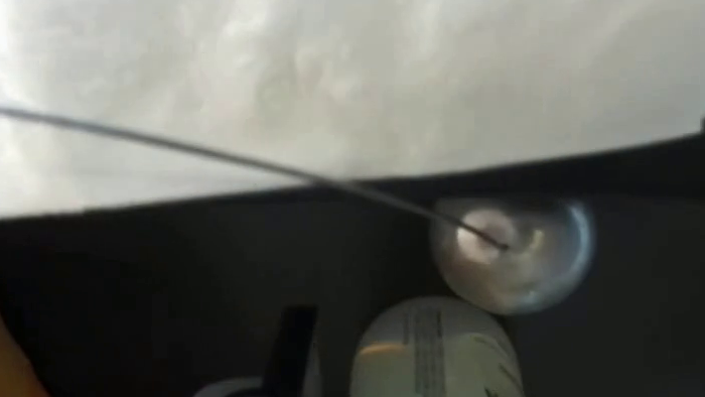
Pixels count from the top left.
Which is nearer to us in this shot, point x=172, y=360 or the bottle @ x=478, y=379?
The bottle @ x=478, y=379

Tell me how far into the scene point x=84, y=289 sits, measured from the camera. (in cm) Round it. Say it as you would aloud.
Twenty-three centimetres

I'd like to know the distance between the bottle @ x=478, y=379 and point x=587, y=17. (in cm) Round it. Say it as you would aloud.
Ten centimetres

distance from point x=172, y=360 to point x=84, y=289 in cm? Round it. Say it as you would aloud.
Three centimetres

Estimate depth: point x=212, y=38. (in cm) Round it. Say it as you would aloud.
Ten centimetres

